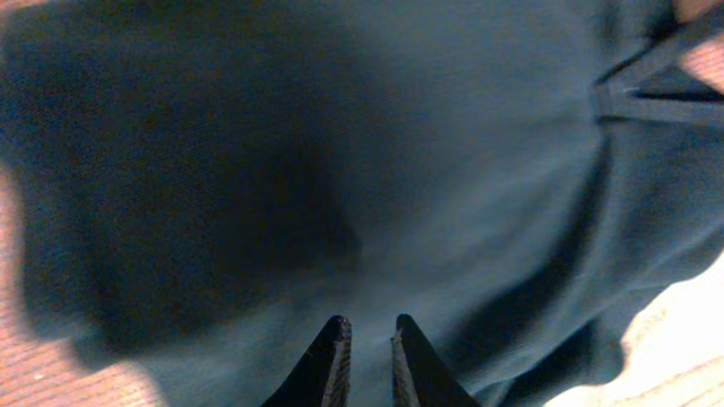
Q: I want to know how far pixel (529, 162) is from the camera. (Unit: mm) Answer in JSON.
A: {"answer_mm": 177}
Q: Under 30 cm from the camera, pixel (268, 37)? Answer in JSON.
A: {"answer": true}
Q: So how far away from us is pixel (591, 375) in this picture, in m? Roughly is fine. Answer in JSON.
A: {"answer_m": 0.20}
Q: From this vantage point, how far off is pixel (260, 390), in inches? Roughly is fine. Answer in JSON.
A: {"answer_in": 7}
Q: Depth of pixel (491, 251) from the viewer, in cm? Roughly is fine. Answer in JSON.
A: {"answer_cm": 18}
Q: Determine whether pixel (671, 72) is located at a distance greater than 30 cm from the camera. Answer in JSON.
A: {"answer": false}
